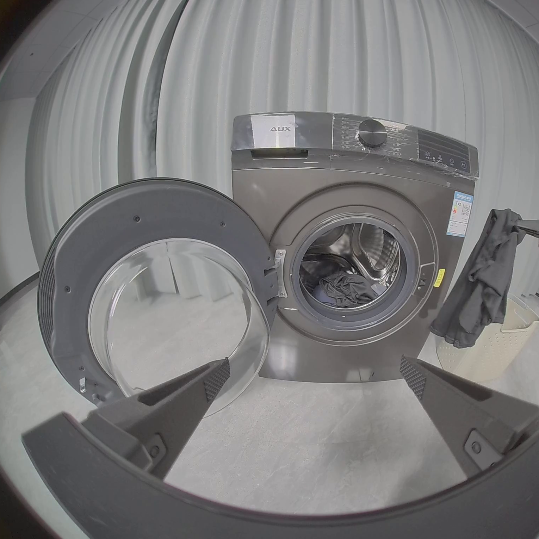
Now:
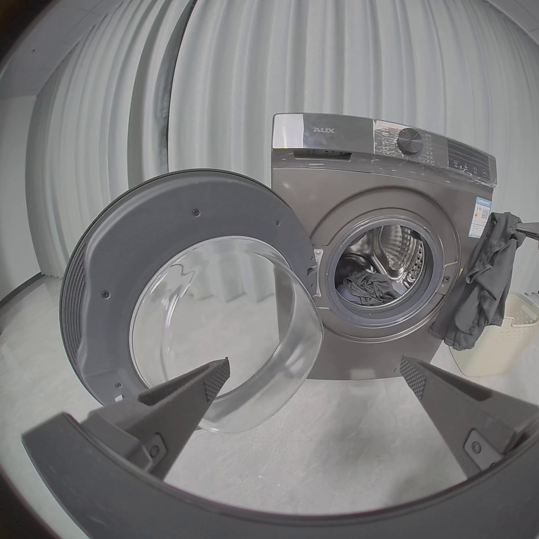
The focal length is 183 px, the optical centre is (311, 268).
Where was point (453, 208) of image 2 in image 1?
[426, 203]
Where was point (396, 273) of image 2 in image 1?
[379, 274]
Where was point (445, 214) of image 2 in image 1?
[418, 210]
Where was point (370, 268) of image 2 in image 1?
[350, 269]
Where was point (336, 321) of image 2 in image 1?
[305, 322]
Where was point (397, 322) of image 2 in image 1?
[369, 325]
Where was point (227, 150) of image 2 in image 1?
[212, 152]
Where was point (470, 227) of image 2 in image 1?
[448, 225]
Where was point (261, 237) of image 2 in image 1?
[205, 238]
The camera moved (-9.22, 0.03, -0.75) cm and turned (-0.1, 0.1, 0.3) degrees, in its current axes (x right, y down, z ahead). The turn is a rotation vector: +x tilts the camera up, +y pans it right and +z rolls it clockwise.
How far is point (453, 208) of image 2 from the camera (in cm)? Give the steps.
In image 1: (426, 203)
Lens distortion: too large to triangulate
Depth ≈ 38.2 cm
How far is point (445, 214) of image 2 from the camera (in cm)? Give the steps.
In image 1: (418, 210)
Lens distortion: too large to triangulate
Depth ≈ 39.6 cm
